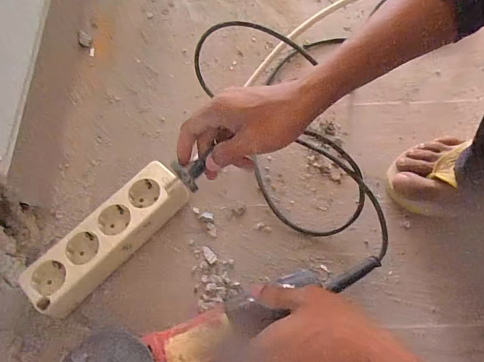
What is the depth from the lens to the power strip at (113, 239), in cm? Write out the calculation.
Edge pixels: (32, 305), (174, 176)
Actual size parallel to the image plane ≈ 22.7 cm
Apparent size = √((174 - 32)² + (305 - 176)²) = 192 px
Focal length ≈ 360 px
Distance from the camera = focal length × actual size / apparent size = 360 × 22.7 / 192 = 42.6 cm
